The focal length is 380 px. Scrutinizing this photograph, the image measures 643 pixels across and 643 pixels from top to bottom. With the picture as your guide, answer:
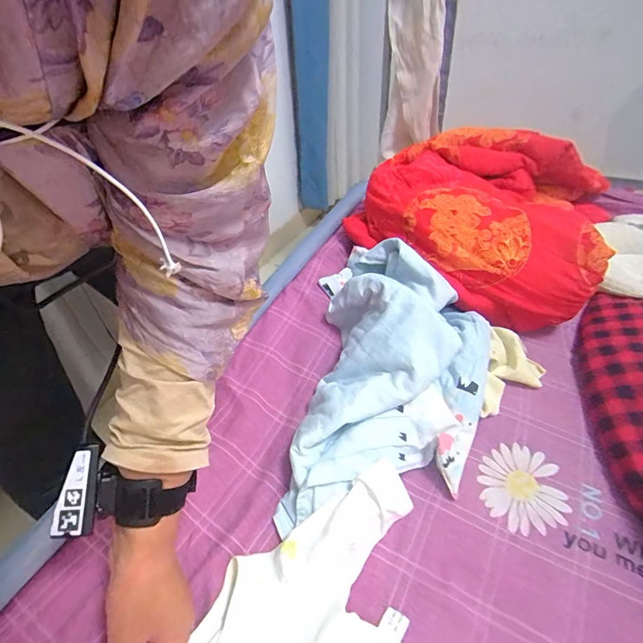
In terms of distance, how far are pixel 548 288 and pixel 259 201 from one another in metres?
0.470

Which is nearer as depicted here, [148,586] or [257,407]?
[148,586]

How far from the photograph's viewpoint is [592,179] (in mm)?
840

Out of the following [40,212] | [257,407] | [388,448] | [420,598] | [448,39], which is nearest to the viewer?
[40,212]

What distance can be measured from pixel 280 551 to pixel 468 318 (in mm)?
397

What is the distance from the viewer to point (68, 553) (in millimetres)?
391

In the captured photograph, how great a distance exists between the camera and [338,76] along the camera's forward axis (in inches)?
72.38

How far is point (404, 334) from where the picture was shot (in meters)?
0.488

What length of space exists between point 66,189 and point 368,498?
1.263 feet

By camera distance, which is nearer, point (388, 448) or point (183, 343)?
point (183, 343)

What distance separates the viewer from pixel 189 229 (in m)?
0.263

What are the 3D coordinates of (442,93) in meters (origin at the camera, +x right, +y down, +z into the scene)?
(0.295, -0.557, 0.936)

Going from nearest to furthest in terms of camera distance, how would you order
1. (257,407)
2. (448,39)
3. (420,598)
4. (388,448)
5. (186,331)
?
(186,331) → (420,598) → (388,448) → (257,407) → (448,39)

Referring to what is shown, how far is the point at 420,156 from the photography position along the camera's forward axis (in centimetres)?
80.7

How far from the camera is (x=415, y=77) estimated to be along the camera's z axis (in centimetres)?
88.7

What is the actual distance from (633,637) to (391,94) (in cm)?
104.4

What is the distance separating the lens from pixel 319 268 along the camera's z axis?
29.26 inches

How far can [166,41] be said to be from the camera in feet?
0.579

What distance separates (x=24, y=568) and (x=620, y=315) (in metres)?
0.810

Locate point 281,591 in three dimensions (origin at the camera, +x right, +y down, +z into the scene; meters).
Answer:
(-0.038, 0.261, 0.369)

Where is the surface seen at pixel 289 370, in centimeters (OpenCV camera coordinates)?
(-4.8, 7.3, 57.5)

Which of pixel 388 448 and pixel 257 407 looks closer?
pixel 388 448

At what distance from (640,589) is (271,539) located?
1.204ft
